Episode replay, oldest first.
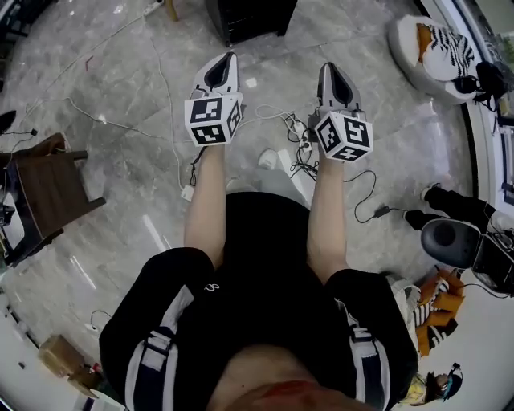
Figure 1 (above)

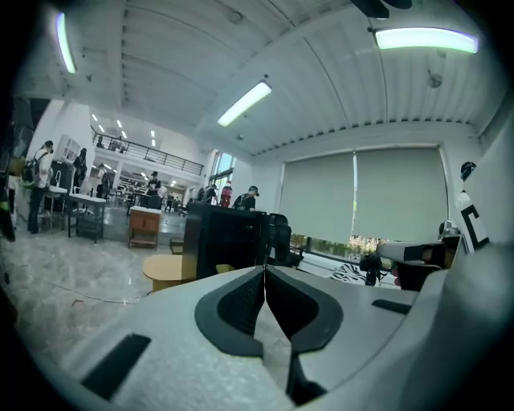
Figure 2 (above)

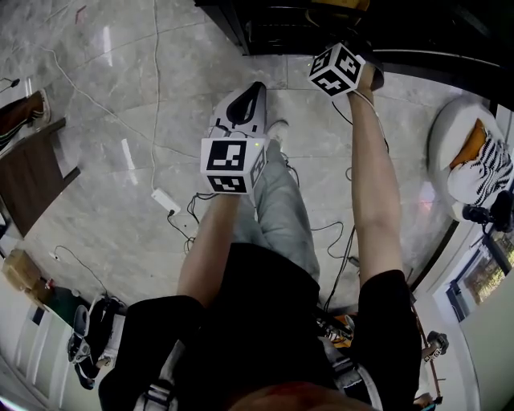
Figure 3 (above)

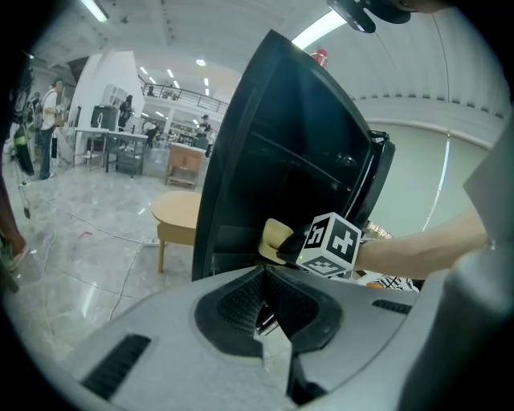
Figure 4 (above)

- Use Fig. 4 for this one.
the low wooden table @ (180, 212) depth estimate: 0.64 metres
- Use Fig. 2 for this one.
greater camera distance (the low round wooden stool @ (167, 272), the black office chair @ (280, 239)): the black office chair
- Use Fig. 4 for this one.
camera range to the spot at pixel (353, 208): 0.29 metres
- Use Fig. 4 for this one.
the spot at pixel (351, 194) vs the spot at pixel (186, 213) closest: the spot at pixel (351, 194)
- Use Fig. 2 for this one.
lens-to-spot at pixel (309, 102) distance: 1.50 metres
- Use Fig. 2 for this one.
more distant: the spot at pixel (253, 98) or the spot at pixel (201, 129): the spot at pixel (201, 129)
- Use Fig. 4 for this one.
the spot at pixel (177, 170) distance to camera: 1.94 metres
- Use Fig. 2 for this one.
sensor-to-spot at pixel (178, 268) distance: 0.87 metres
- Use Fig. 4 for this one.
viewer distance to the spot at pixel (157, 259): 0.71 metres
